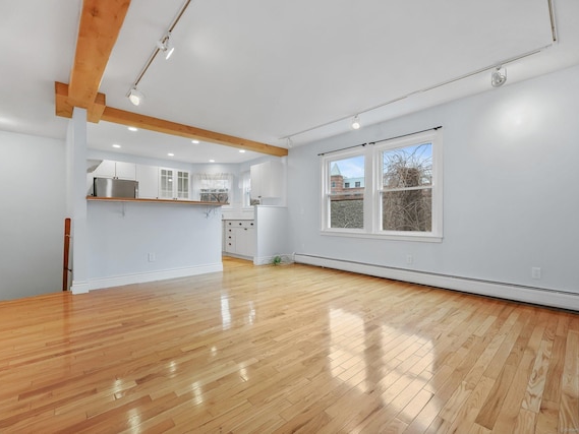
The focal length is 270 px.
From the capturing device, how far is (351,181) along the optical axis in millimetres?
4928

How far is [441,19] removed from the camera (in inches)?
83.5

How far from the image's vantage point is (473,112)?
345cm

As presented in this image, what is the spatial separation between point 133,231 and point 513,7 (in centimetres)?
485

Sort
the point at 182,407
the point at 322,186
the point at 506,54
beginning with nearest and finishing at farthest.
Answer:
the point at 182,407 < the point at 506,54 < the point at 322,186

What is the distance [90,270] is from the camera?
3586 mm

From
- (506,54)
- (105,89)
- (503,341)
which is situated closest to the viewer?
(503,341)

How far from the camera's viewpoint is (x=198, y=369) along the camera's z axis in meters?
1.71

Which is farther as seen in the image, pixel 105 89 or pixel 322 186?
pixel 322 186

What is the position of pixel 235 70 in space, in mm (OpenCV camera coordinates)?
(-574, -1560, 2822)

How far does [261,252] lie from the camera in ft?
18.3

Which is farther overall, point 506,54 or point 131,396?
point 506,54

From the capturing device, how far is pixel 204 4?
6.37 feet

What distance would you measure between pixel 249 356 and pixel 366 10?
2.70 metres

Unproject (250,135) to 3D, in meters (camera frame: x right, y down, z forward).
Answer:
(-0.74, -1.56, 5.08)

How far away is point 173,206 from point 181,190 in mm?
3015

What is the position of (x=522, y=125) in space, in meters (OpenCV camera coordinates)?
(2.71, -1.07, 3.10)

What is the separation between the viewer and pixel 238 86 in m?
3.19

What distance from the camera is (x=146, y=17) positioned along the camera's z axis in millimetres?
2065

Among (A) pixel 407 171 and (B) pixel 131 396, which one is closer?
(B) pixel 131 396

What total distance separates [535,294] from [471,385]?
220 centimetres

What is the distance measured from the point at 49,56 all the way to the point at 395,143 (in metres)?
4.36

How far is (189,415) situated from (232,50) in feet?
9.17
